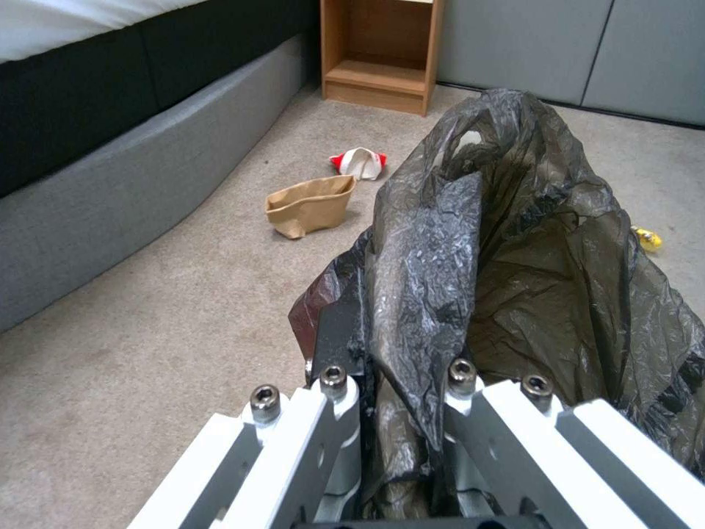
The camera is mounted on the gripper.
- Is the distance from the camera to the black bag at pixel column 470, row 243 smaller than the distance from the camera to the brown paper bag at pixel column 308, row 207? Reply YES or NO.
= YES
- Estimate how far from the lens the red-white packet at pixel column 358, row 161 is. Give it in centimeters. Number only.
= 85.1
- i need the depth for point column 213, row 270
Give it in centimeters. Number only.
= 66.5
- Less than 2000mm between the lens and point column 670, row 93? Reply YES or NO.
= YES
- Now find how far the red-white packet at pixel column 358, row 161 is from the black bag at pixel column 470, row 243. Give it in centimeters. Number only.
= 74.2
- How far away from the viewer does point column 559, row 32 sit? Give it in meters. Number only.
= 1.189
